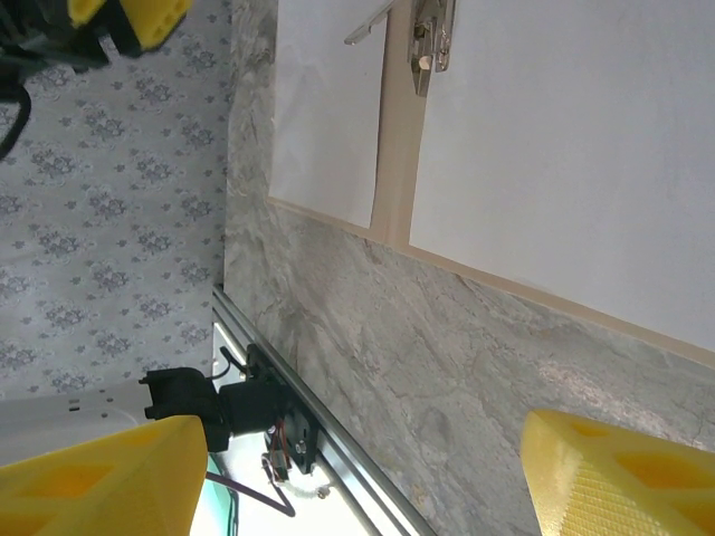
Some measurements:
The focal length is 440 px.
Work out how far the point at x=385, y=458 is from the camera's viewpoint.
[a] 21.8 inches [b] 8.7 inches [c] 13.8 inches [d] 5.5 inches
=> [c]
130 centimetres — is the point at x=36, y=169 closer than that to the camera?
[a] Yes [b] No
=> [a]
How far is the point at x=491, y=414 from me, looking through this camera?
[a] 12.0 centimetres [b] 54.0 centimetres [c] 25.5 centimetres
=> [c]
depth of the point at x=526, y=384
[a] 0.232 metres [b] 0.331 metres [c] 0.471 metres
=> [a]
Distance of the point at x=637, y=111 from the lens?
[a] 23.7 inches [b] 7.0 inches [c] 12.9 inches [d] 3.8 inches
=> [b]
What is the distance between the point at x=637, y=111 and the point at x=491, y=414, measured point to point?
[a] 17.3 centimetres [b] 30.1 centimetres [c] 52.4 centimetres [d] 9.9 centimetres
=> [a]
